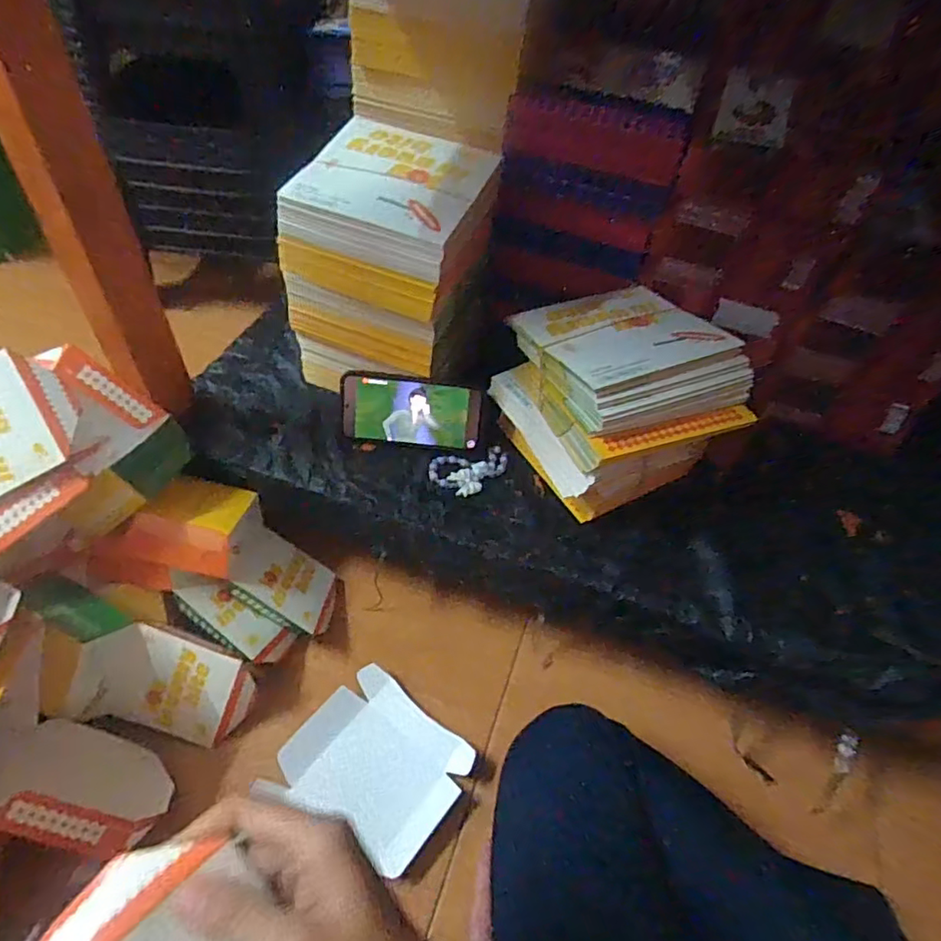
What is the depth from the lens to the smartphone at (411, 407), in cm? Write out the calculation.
Opposite edges: (342, 406), (481, 419)
Real size across the view ≈ 15.8 cm
Size in the image = √((481 - 342)² + (419 - 406)²) = 140 px
Focal length ≈ 590 px
Depth = focal length × real size / size in the image = 590 × 15.8 / 140 = 66.6 cm
